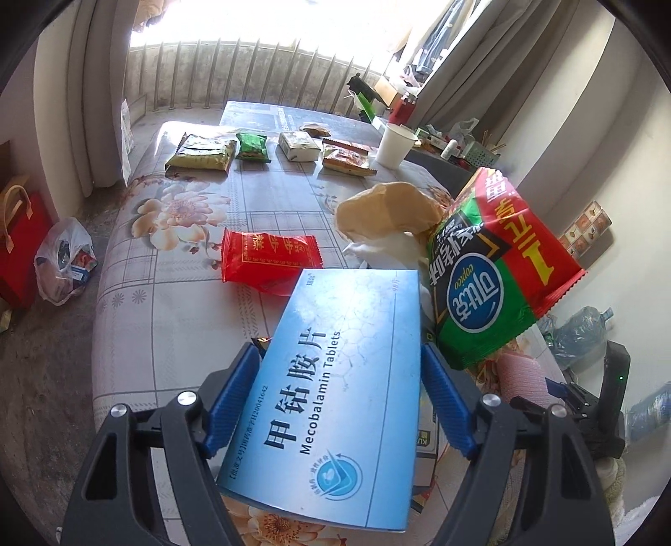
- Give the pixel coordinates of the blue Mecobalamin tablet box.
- (x=335, y=390)
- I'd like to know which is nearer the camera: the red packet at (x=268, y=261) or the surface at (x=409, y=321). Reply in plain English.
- From the camera's viewpoint, the closer of the red packet at (x=268, y=261) and the surface at (x=409, y=321) is the surface at (x=409, y=321).
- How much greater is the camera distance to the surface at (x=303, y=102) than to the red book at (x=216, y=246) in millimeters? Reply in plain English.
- I can't find the red book in this picture.
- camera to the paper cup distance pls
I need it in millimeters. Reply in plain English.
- The photo places the paper cup at a depth of 458 mm.
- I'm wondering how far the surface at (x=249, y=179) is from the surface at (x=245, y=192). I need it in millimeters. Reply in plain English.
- Taking depth into account, the surface at (x=245, y=192) and the surface at (x=249, y=179) are 34 mm apart.
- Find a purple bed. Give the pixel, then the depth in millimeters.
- This photo doesn't show any purple bed.
